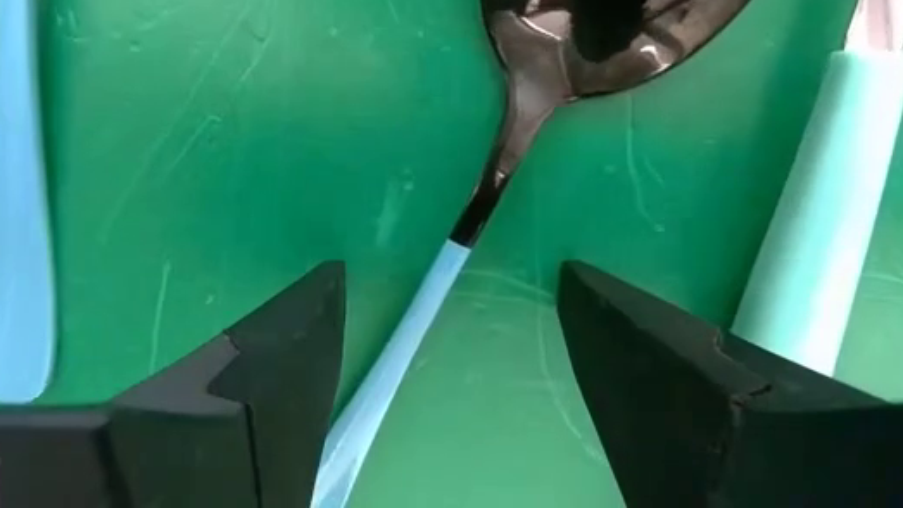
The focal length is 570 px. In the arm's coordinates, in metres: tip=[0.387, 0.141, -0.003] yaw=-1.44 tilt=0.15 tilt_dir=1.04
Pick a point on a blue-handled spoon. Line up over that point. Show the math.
Blue-handled spoon: pixel (529, 128)
Spot straight below the gripper: (468, 290)
Gap right in the picture ~ 0.010 m
Gap up in the picture ~ 0.032 m
Picture right, in the arm's axes = (cos(yaw), sin(yaw)) = (cos(-1.44), sin(-1.44)) = (0.130, -0.991)
Picture up, in the arm's axes = (-sin(yaw), cos(yaw)) = (0.991, 0.130)
Move = gap right * picture right + gap up * picture up = 0.010 * (0.130, -0.991) + 0.032 * (0.991, 0.130) = (0.033, -0.006) m
Target = tip + move = (0.387, 0.141) + (0.033, -0.006) = (0.420, 0.135) m
Length of the move = sqrt(0.033**2 + (-0.006)**2) = 0.034 m
Lined up already (within 0.02 m)? 0.034 >= 0.02, so no
